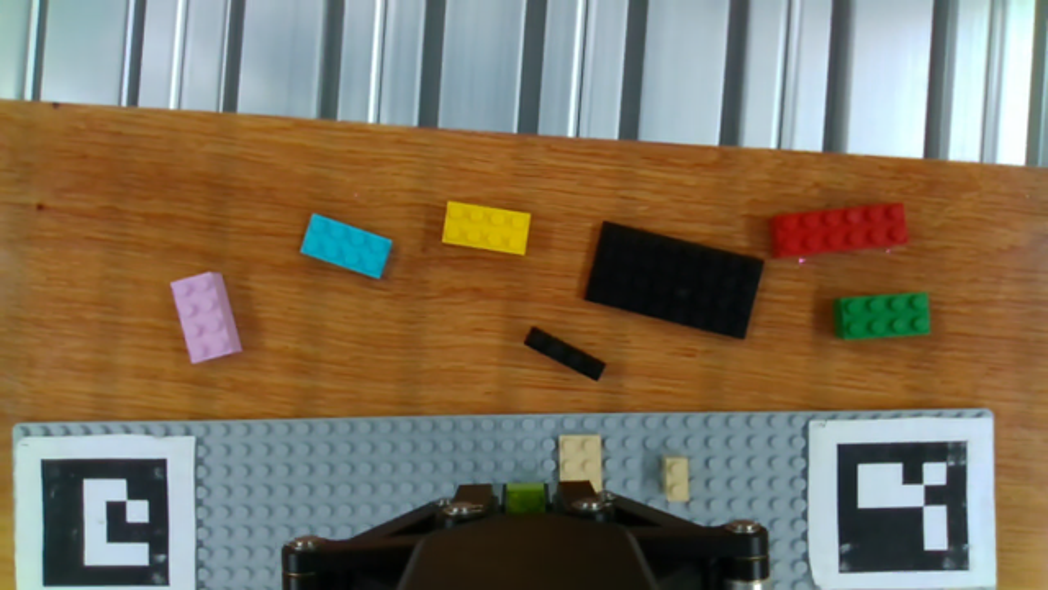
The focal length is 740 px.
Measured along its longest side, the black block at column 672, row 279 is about 6.2 cm.
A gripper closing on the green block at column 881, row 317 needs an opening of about 1.5 cm.
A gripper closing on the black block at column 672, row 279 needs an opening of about 3.0 cm.
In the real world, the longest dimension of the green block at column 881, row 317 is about 3.4 cm.
